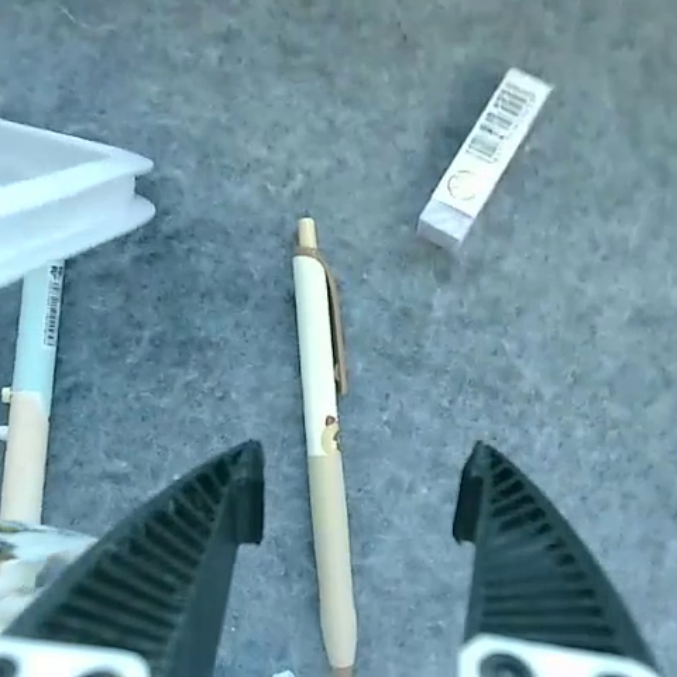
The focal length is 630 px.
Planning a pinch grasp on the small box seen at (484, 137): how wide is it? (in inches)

~0.6 inches.

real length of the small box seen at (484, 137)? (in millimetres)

~60 millimetres.

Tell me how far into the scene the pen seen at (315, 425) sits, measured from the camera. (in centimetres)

~19.6 centimetres.

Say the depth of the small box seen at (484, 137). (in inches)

~7.8 inches.

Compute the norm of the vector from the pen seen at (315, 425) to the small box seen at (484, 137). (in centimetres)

~10.4 centimetres.

